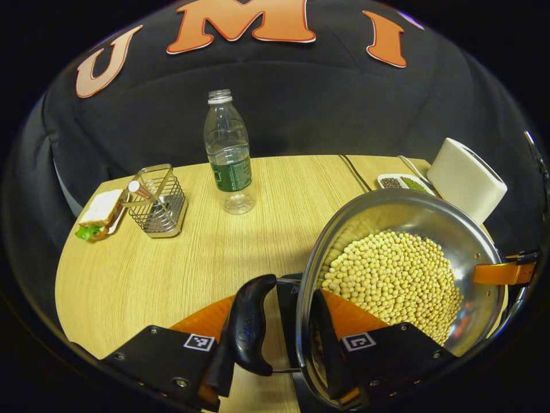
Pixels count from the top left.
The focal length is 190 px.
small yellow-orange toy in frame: No.
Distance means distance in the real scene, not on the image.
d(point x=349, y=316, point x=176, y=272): 27.5 centimetres.
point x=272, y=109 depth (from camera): 41.1 centimetres.
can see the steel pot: Yes.
